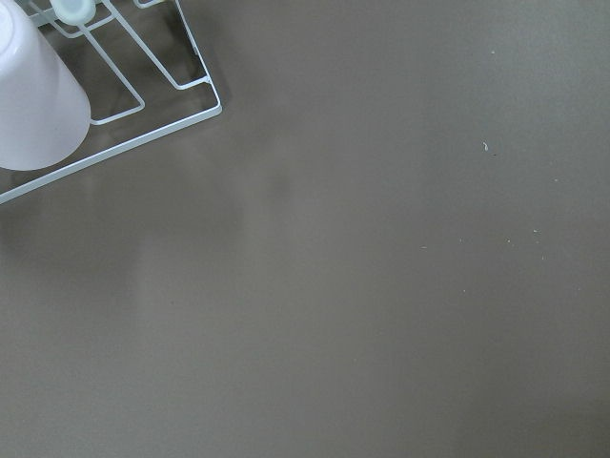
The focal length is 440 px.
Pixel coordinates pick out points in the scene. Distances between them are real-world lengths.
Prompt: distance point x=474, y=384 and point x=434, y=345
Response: about 4.6cm

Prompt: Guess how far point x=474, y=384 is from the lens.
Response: about 36.8cm

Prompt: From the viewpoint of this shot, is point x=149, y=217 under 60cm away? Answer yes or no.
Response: yes

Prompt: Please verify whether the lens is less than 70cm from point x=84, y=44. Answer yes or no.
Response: yes

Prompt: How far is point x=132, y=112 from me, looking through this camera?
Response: about 36.3cm

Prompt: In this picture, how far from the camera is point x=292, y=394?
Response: about 35.7cm

